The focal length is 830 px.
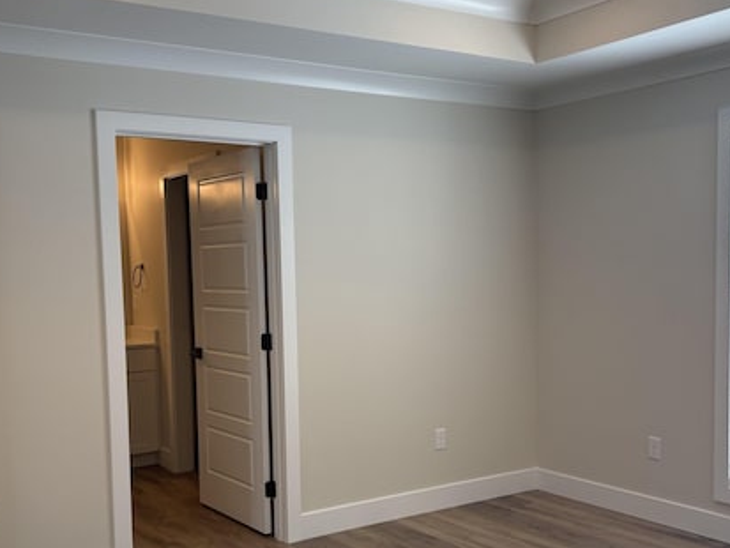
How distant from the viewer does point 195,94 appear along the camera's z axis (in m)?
4.15

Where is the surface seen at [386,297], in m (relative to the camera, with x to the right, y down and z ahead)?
(0.12, 0.14, 4.81)

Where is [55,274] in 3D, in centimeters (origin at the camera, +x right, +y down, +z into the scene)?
(-141, 0, 376)

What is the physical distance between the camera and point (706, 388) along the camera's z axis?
444 centimetres

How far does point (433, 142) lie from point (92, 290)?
221cm

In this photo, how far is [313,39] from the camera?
389 cm

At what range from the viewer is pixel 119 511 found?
3884 mm

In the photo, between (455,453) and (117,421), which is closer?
(117,421)

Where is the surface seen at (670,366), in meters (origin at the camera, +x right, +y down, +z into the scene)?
(1.68, 0.51, 4.61)

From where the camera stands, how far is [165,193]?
5.94 meters

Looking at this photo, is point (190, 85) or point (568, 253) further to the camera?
point (568, 253)

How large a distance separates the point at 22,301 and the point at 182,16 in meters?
1.42

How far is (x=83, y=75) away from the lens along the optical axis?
384cm

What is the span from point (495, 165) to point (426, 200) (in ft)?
1.97

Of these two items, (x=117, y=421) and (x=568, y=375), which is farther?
(x=568, y=375)

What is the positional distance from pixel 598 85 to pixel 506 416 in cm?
209

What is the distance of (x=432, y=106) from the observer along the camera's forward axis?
5.01 meters

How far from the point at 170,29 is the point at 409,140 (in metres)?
1.68

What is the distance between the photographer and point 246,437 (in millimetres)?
4641

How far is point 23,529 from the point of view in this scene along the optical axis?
12.0 feet

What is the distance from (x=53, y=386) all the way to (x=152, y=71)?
1.56m
